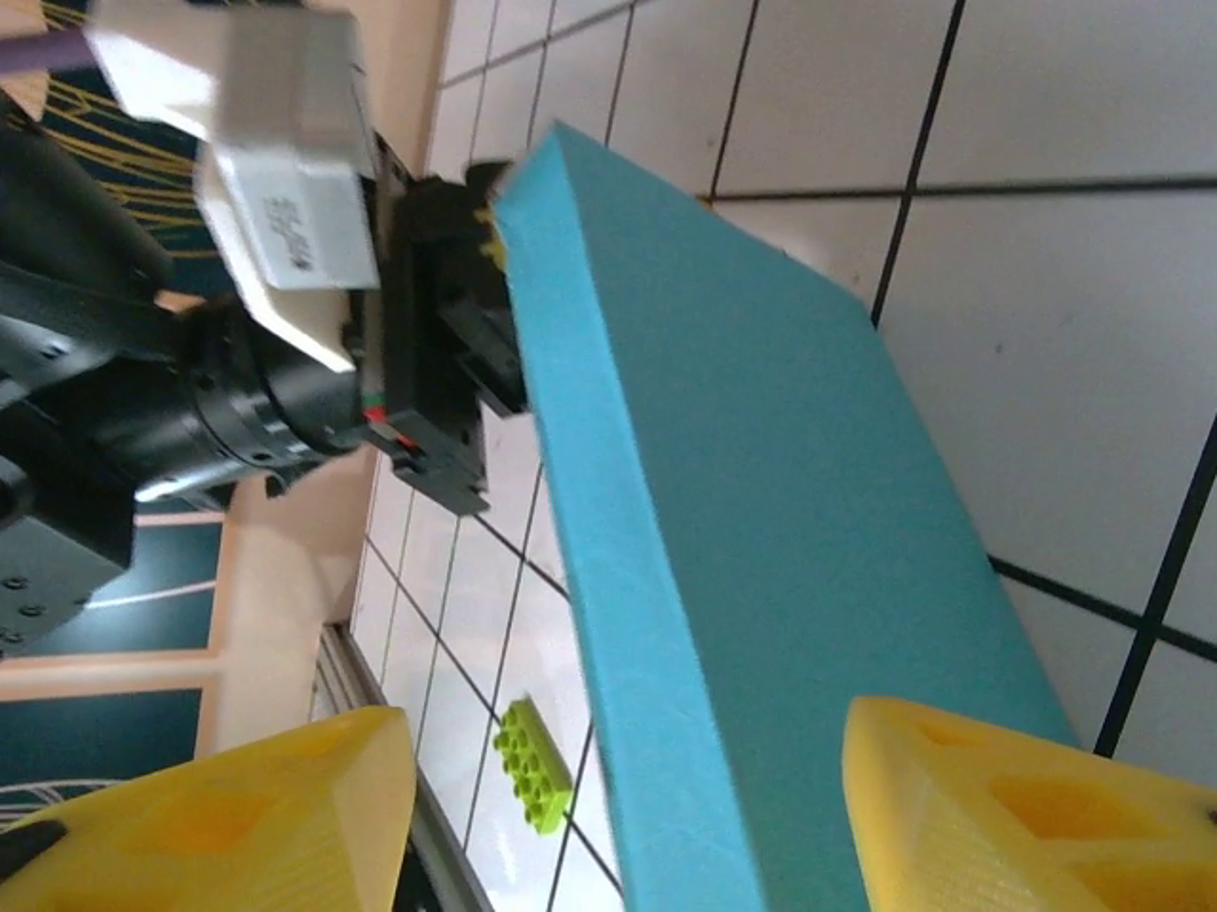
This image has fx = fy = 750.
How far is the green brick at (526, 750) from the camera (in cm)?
38.3
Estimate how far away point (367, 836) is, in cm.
7.9
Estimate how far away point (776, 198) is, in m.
0.283
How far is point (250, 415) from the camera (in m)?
0.217
